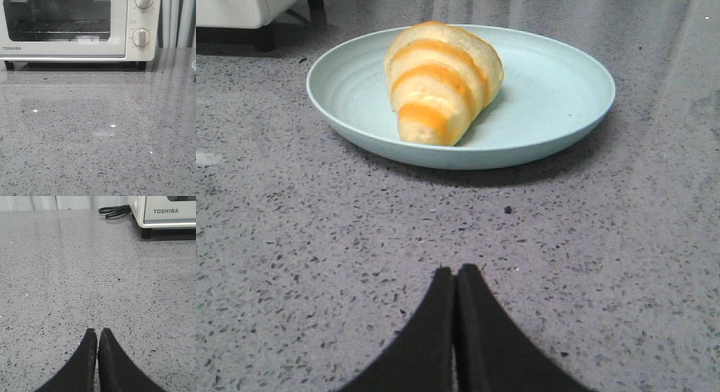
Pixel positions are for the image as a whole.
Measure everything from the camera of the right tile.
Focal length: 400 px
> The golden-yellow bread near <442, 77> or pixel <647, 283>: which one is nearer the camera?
pixel <647, 283>
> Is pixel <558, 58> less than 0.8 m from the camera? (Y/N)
Y
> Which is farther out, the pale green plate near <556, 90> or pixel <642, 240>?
pale green plate near <556, 90>
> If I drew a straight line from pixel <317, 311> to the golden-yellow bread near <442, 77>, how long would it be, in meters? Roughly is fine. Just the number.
0.14
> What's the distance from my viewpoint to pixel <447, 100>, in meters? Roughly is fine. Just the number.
0.23
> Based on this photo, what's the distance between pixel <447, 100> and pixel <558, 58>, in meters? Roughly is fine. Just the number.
0.13
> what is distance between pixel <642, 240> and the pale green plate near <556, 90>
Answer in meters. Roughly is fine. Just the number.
0.15
